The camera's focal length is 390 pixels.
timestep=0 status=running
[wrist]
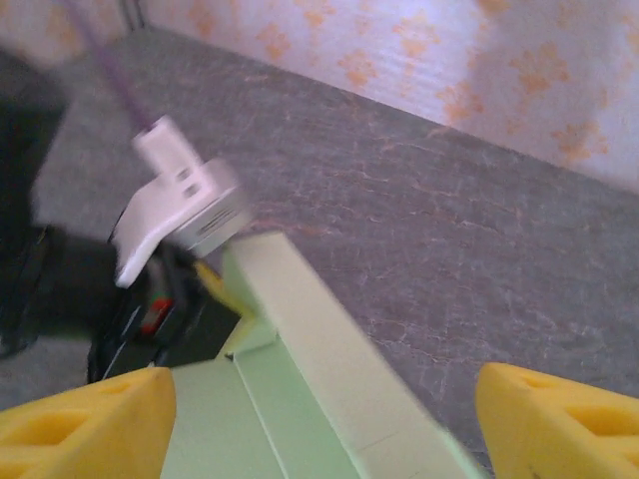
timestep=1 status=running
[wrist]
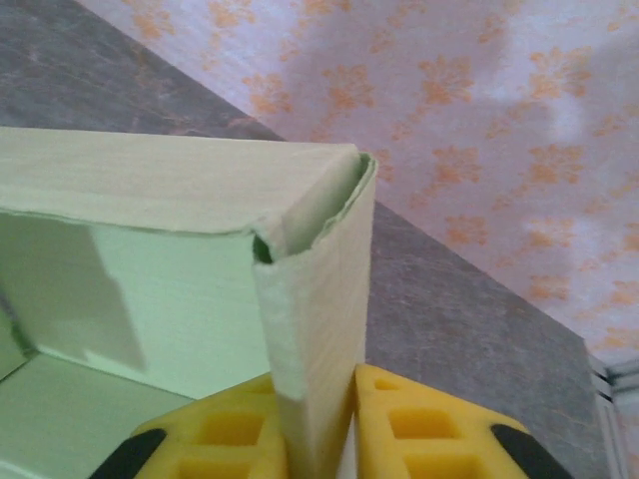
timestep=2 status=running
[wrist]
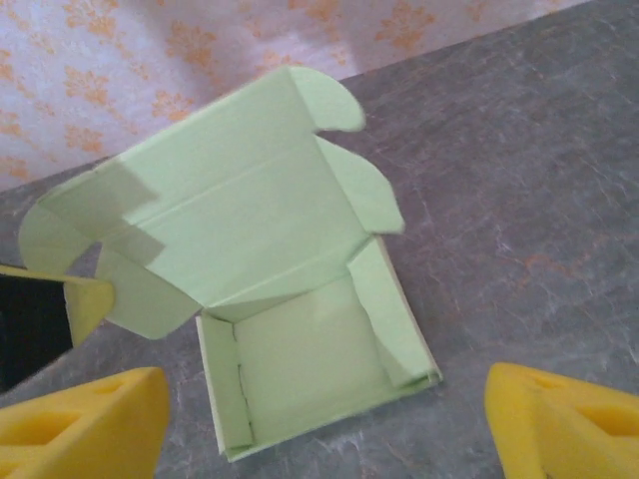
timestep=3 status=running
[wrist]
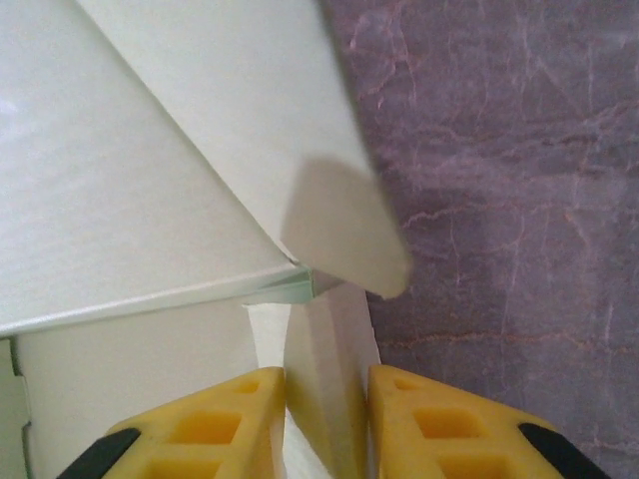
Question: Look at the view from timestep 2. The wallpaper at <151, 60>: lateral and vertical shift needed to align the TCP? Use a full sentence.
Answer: The end effector points straight at the wallpaper at <151, 60> after shifting 189 millimetres to the left and 60 millimetres up.

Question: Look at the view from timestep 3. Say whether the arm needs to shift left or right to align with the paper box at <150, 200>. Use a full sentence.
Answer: For alignment with the paper box at <150, 200>, the direction of travel is left.

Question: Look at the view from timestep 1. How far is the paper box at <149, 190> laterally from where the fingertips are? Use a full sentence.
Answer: Compared with the fingertips, the paper box at <149, 190> sits off to the side by 29 millimetres to the left.

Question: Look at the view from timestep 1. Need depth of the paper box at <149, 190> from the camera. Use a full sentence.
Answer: Judging by eye, the paper box at <149, 190> is 65 millimetres from the camera.

